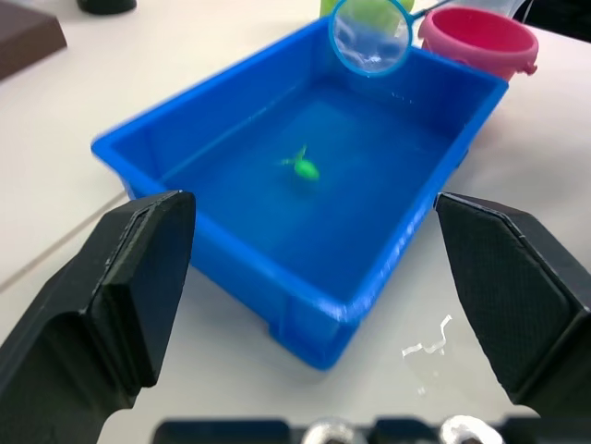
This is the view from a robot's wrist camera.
Operator: Who is nearer to the camera, the spot at x=148, y=234 or the spot at x=223, y=300?
Robot: It looks like the spot at x=148, y=234 is nearer.
Operator: If I'm looking through this camera, how far away is the spot at x=398, y=237? Measure in cm.
Robot: Around 20.1 cm.
Operator: How much distance separates the camera from the spot at x=534, y=340? Measure in cm.
Robot: Estimated at 6.3 cm.
Operator: Estimate the camera's range to the spot at x=47, y=43. Measure in cm.
Robot: 41.2 cm.
